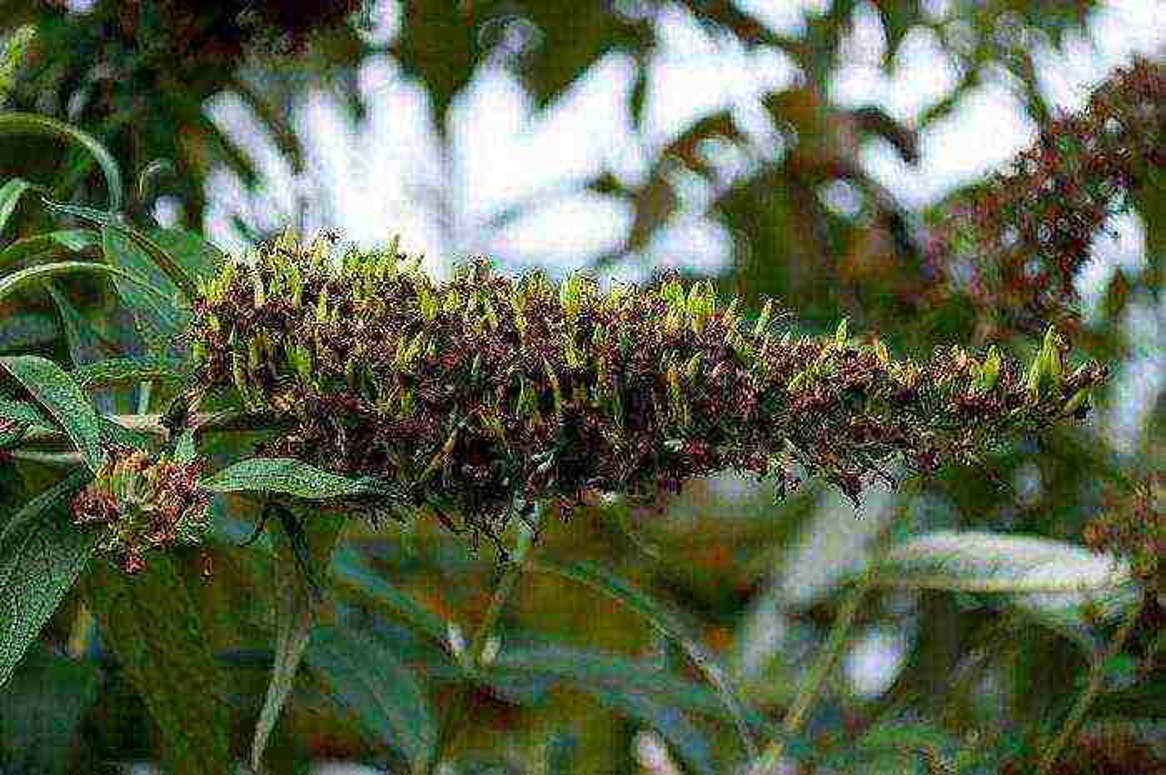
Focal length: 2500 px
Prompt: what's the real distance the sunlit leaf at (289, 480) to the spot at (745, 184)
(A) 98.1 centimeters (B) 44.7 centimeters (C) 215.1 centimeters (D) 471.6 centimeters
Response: B

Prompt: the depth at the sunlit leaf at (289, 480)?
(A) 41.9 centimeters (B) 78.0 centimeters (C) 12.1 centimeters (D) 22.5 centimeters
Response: A

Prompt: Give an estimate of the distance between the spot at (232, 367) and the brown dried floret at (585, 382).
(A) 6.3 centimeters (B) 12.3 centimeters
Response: A

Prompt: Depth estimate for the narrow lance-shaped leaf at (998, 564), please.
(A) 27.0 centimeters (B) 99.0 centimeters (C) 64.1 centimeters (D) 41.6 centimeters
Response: C

